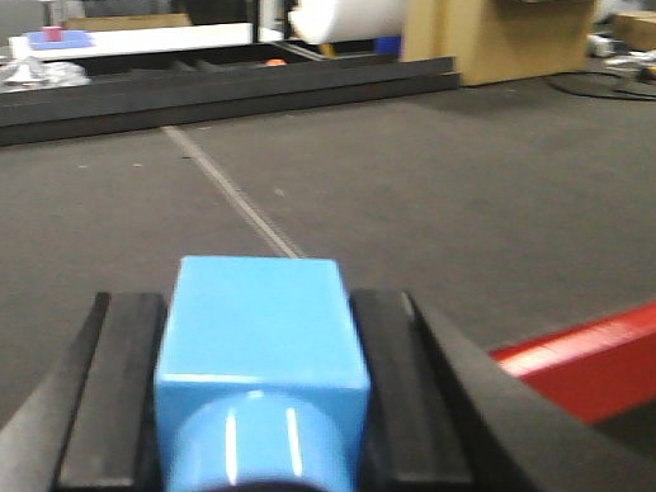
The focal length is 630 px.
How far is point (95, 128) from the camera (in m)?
1.269
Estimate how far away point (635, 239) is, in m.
0.834
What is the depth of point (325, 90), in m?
1.462
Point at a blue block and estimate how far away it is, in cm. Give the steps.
Location: (260, 359)
Endpoints: (155, 374), (369, 374)
Span in the image = 369 - 155 = 214 px
True span ≈ 3.0 cm
Depth = focal length × true span / span in the image = 630 × 3.0 / 214 = 8.8 cm
